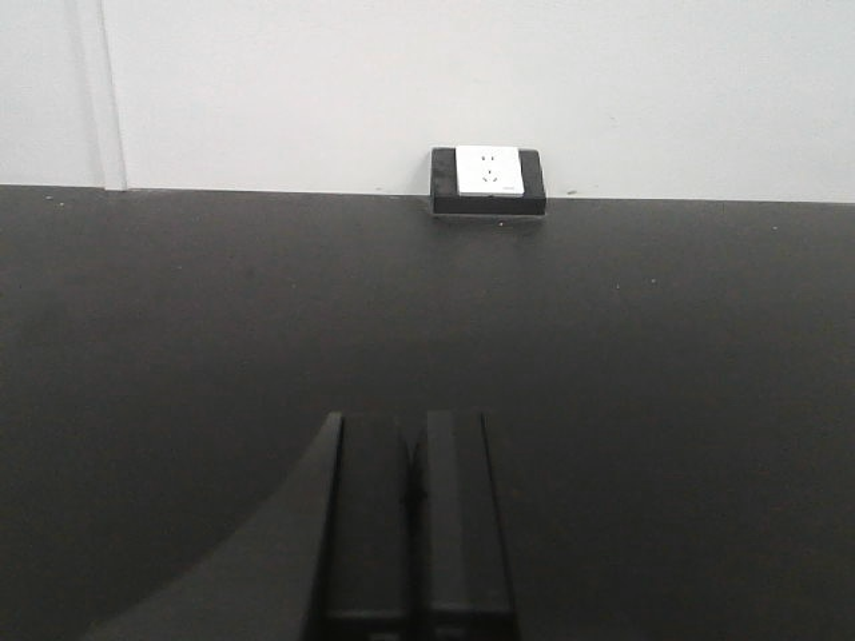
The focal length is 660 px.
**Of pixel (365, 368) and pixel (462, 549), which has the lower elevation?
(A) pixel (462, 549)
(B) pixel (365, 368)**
(B)

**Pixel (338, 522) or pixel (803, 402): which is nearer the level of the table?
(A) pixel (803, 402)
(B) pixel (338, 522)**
(A)

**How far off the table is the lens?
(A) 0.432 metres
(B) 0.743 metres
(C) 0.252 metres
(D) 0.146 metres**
(C)

